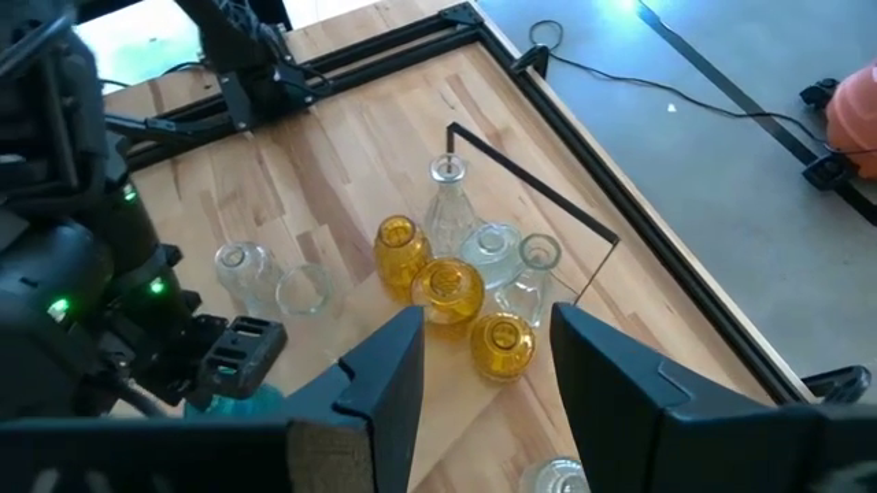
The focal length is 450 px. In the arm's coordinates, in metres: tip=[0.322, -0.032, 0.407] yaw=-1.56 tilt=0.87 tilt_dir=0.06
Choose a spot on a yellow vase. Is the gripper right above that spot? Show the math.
Yellow vase: pixel (403, 254)
Going straight down, the gripper lands at: (480, 454)
Offset right in the picture ≈ -0.069 m
Offset up in the picture ≈ 0.167 m
Picture right, in the arm's axes = (cos(yaw), sin(yaw)) = (cos(-1.56), sin(-1.56)) = (0.011, -1.000)
Picture up, in the arm's axes = (-sin(yaw), cos(yaw)) = (1.000, 0.011)
Move = offset right × picture right + offset up × picture up = -0.069 × (0.011, -1.000) + 0.167 × (1.000, 0.011) = (0.166, 0.071) m
Goal = tip + move = (0.322, -0.032) + (0.166, 0.071) = (0.488, 0.039) m
Length of the move = √(0.166² + 0.071²) = 0.181 m
Lined up (within 0.02 m)? 0.181 ≥ 0.02, so no
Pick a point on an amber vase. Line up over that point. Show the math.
Amber vase: pixel (448, 282)
Going straight down, the gripper lands at: (480, 454)
Offset right in the picture ≈ -0.026 m
Offset up in the picture ≈ 0.137 m
Picture right, in the arm's axes = (cos(yaw), sin(yaw)) = (cos(-1.56), sin(-1.56)) = (0.011, -1.000)
Picture up, in the arm's axes = (-sin(yaw), cos(yaw)) = (1.000, 0.011)
Move = offset right × picture right + offset up × picture up = -0.026 × (0.011, -1.000) + 0.137 × (1.000, 0.011) = (0.137, 0.028) m
Goal = tip + move = (0.322, -0.032) + (0.137, 0.028) = (0.459, -0.004) m
Length of the move = √(0.137² + 0.028²) = 0.140 m
Lined up to begin with (within 0.02 m)? 0.140 ≥ 0.02, so no
